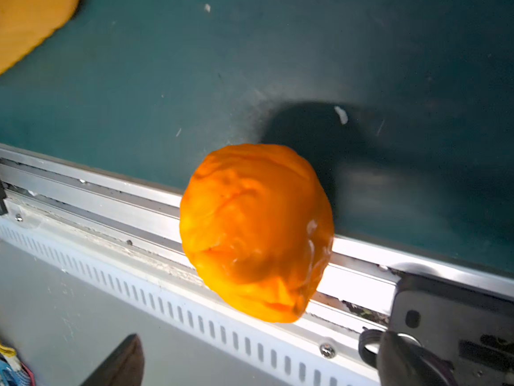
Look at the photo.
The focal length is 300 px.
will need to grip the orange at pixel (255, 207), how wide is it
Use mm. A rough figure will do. About 66 millimeters
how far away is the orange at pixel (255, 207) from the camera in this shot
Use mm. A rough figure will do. About 112 millimeters
